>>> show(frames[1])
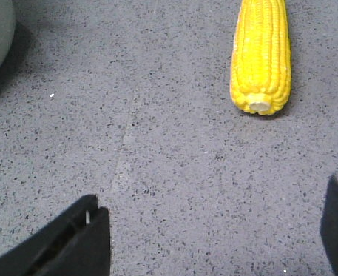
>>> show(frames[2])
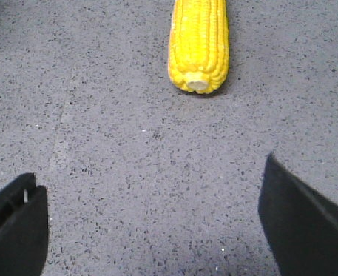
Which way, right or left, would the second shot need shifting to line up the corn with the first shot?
right
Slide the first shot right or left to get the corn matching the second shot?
left
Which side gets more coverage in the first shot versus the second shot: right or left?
left
